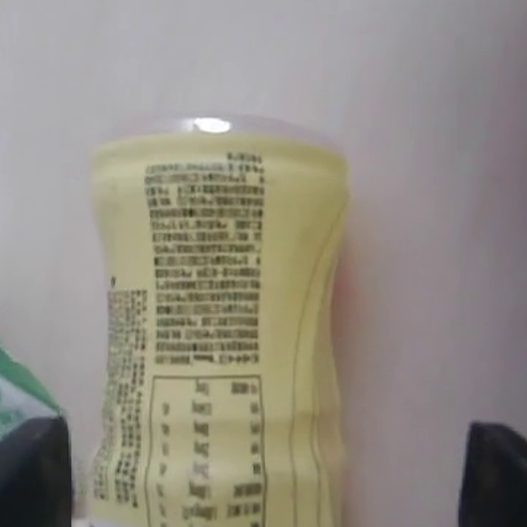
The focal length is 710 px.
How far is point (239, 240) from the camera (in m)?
0.16
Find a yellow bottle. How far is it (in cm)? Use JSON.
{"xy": [227, 374], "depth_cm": 15.4}
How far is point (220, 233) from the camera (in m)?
0.16
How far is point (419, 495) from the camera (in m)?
0.20
